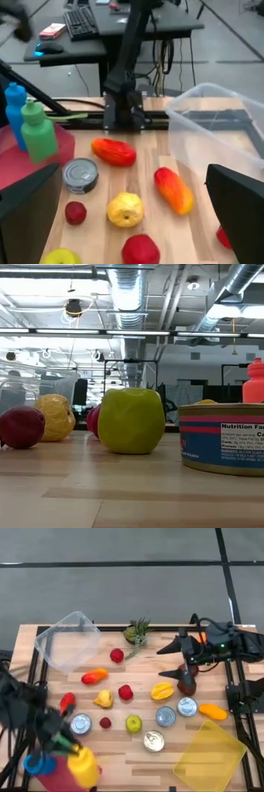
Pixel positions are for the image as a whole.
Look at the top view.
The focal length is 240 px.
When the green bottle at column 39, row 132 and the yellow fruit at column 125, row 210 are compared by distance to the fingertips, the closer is the yellow fruit.
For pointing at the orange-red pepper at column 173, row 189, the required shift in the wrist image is down.
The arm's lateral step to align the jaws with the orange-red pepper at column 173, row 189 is 120 mm right.
